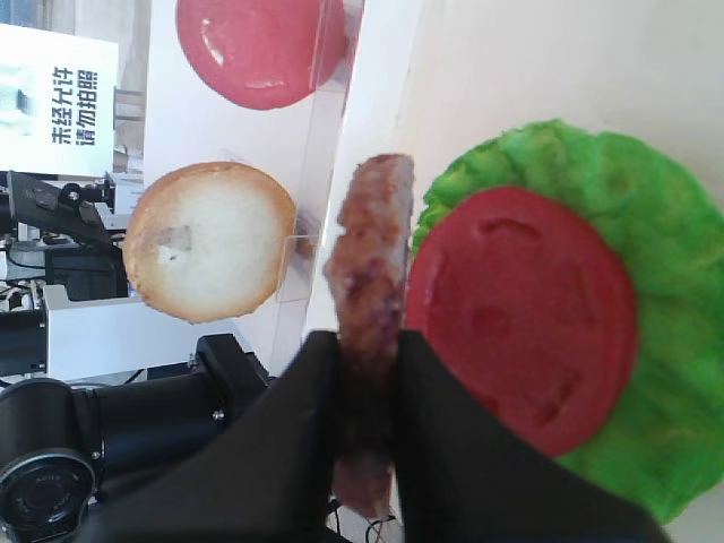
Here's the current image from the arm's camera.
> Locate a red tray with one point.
I don't see the red tray anywhere in the frame.
